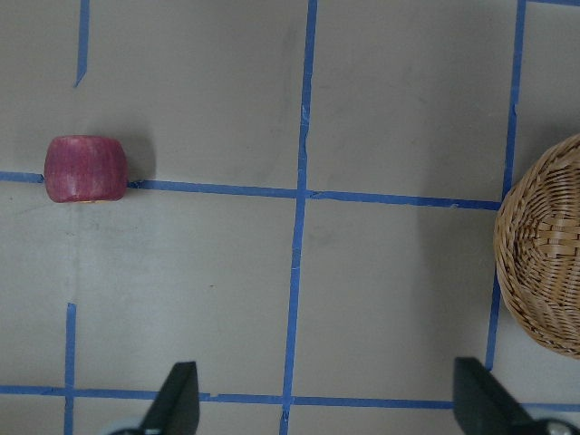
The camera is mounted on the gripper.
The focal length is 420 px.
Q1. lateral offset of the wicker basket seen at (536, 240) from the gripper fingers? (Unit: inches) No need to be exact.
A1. right: 10 in

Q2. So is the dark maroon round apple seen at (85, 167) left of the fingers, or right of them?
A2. left

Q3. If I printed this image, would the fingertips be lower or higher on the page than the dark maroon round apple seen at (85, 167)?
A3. lower

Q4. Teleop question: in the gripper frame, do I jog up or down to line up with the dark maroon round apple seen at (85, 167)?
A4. up

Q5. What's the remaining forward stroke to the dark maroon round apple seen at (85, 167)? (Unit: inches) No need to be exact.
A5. around 10 in

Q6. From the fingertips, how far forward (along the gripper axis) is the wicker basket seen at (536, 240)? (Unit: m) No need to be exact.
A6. around 0.32 m

